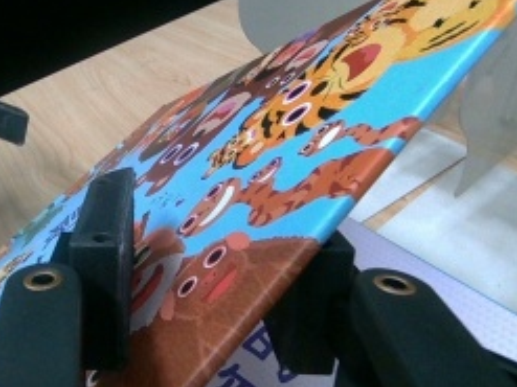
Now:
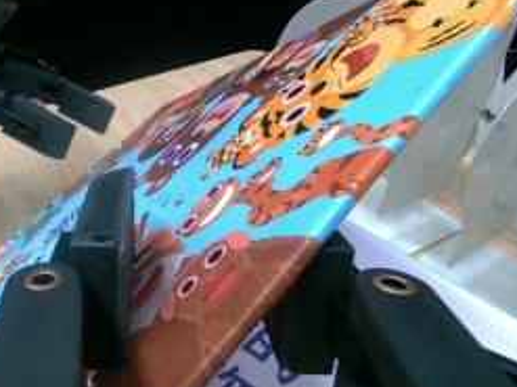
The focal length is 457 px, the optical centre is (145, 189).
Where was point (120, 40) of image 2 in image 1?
[94, 9]
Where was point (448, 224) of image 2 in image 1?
[453, 151]
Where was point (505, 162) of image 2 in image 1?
[507, 74]
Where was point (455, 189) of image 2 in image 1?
[455, 111]
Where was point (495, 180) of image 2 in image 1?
[497, 96]
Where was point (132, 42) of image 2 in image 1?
[107, 9]
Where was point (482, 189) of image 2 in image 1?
[484, 107]
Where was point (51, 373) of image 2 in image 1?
on the gripper
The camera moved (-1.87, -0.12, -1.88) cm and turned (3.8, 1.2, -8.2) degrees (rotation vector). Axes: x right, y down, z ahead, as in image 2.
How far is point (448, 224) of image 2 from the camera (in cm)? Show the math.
In image 1: (453, 151)
Lens distortion: small
Corrected for the turn = (453, 151) rotated by (-3.8, -1.2, 8.2) degrees = (439, 225)
Shift in x = 439 - 448 = -9 px, too small to triangulate
Depth: about 35.7 cm
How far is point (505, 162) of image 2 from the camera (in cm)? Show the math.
In image 1: (507, 74)
Lens distortion: small
Corrected for the turn = (507, 74) rotated by (-3.8, -1.2, 8.2) degrees = (498, 158)
Shift in x = 498 - 505 = -7 px, too small to triangulate
Depth: about 25.8 cm
